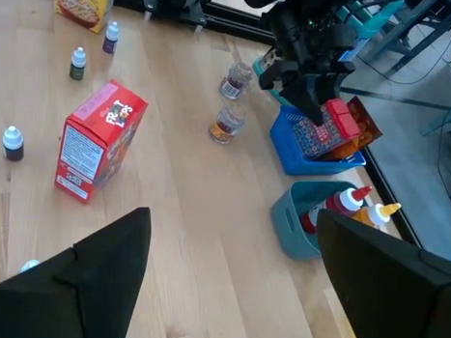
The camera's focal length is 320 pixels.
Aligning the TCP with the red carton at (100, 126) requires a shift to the left.
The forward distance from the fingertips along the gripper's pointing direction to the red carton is 16.8 cm.
